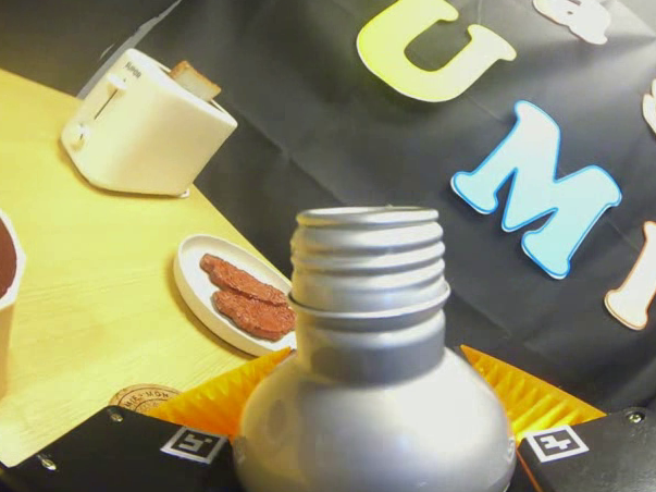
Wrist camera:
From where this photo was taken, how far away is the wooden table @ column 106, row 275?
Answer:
0.293 metres or so.
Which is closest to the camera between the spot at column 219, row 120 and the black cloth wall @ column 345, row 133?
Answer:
The spot at column 219, row 120 sits closer.
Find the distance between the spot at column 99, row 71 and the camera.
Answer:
I'd estimate 0.663 metres.
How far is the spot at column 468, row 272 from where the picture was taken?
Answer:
Roughly 0.636 metres.
